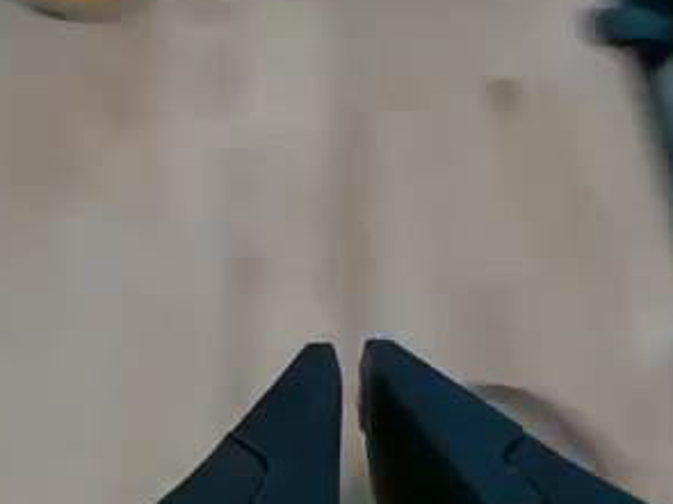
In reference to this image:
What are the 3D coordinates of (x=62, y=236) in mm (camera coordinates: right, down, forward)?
(-124, -7, 323)

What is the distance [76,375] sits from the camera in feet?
0.969

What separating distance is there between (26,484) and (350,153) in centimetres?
21.4

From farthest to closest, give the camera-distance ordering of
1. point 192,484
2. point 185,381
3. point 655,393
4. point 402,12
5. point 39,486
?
point 402,12
point 655,393
point 185,381
point 39,486
point 192,484

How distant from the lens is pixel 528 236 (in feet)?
1.229

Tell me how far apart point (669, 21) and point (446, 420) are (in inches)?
18.22

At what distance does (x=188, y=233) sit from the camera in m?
0.337

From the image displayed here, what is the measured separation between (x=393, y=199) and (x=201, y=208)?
0.311ft

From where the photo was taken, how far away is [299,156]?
0.370 metres

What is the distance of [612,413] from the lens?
338 mm

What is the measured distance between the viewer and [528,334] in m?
0.348

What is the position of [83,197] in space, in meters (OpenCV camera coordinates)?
(-0.118, -0.026, 0.334)

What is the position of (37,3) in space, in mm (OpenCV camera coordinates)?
(-162, -134, 383)

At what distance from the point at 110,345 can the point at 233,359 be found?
5.2 cm

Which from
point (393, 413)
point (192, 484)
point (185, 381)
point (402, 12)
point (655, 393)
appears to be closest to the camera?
point (192, 484)

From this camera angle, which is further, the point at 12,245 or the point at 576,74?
the point at 576,74

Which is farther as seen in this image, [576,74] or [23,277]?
[576,74]

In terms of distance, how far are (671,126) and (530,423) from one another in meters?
0.204

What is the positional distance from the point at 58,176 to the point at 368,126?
159 mm

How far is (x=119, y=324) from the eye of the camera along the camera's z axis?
1.015 ft

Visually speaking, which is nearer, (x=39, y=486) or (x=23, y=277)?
(x=39, y=486)

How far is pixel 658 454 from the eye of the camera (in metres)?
0.333

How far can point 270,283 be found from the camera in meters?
0.333
